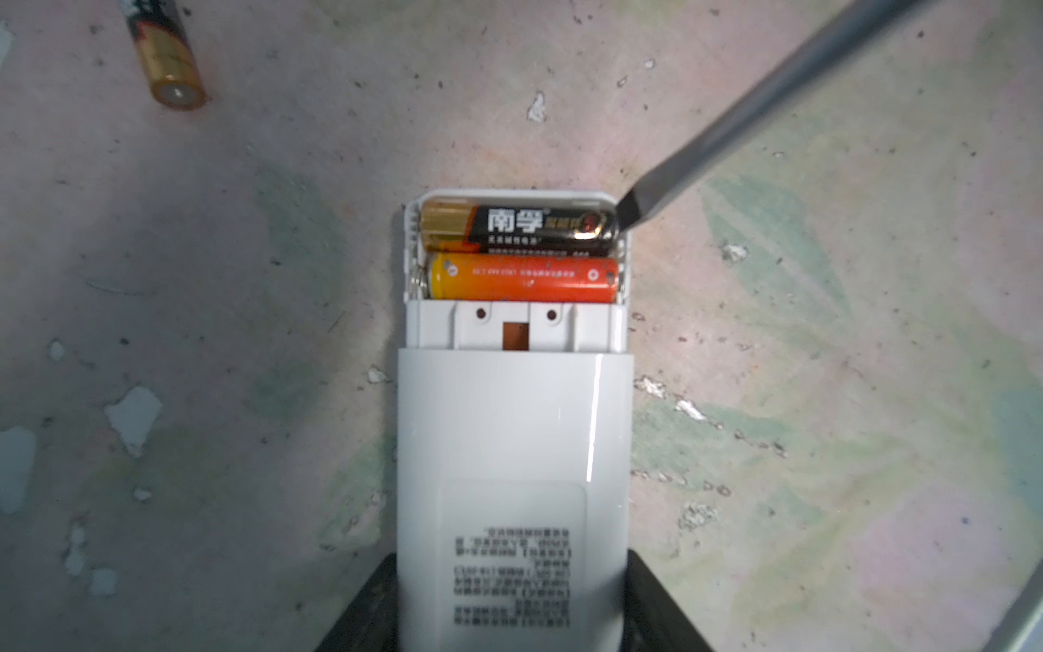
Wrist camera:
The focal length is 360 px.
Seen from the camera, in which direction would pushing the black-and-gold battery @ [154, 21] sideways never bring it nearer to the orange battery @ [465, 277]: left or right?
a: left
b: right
a

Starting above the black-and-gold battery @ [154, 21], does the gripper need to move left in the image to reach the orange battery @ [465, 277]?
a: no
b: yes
a

